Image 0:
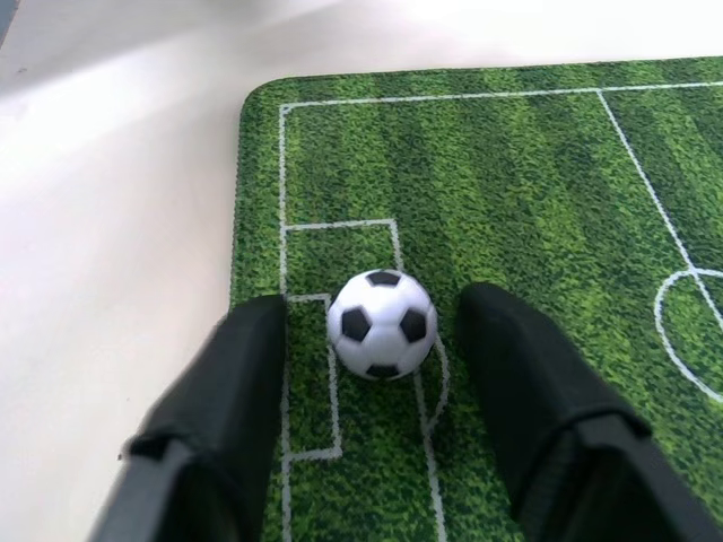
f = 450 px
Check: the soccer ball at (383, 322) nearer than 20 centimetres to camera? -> Yes
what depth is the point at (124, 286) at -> 10.6 centimetres
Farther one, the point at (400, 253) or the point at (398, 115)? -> The point at (398, 115)
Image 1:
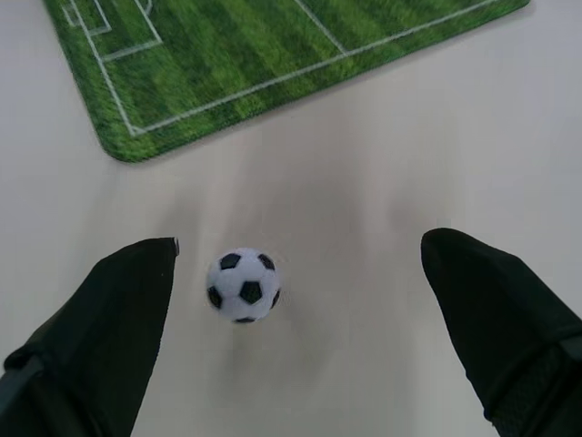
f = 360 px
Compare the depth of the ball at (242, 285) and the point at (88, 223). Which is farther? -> The point at (88, 223)
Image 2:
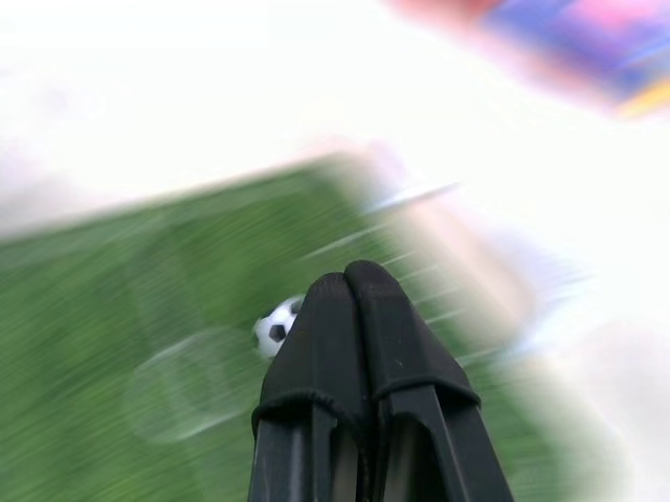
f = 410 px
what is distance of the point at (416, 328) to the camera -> 6.8 centimetres
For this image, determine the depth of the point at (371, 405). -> 6.2 centimetres
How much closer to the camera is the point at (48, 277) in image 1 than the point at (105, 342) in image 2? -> 4.6 centimetres
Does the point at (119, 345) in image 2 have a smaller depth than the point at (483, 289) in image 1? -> No
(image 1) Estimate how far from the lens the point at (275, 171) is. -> 14.6 centimetres
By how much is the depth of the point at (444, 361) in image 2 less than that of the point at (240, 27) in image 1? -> 11.5 centimetres
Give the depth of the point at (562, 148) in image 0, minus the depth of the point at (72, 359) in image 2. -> -3.8 centimetres
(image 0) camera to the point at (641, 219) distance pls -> 11.6 centimetres
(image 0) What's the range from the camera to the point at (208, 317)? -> 10.1 centimetres
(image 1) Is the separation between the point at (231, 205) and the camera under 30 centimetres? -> Yes
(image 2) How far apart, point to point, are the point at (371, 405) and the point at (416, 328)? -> 1.4 centimetres
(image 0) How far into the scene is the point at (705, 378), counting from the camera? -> 9.5 centimetres
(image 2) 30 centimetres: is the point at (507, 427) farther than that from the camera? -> No
